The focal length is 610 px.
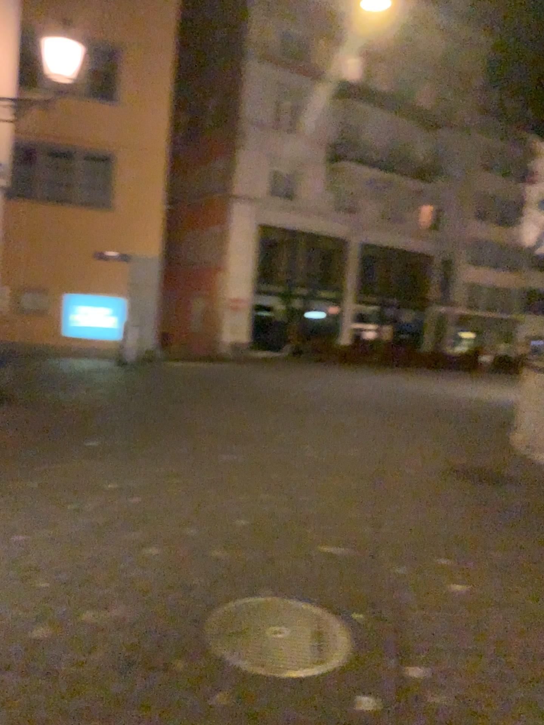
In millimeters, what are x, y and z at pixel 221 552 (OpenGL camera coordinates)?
(-319, -1266, -3926)

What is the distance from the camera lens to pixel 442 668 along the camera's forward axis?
9.23ft

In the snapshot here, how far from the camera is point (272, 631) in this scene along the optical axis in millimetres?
3031

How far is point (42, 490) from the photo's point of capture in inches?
188

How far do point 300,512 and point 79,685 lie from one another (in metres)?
2.46

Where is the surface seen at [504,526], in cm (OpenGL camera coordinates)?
(180, -133, -473)

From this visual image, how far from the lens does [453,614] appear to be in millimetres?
3316

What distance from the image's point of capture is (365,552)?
4109mm

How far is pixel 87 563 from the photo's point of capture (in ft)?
11.8

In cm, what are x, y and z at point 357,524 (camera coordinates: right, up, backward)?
(65, -127, -460)

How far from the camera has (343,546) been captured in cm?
418

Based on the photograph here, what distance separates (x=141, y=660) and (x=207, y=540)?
1392mm

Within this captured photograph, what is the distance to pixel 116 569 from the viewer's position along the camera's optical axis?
11.6 feet

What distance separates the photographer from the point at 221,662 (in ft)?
8.98
